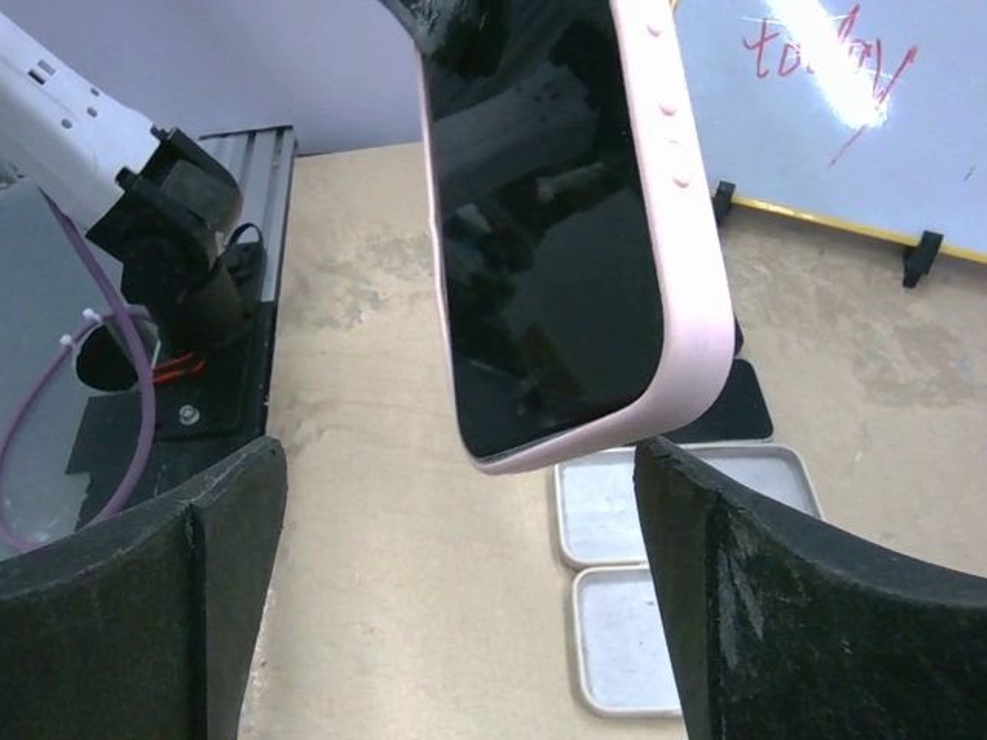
Input: The phone at 583,301 is to the right of the end effector, true?
Output: Yes.
Input: Should the end effector go left or right so it's aligned with the pink case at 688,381?
Output: Right.
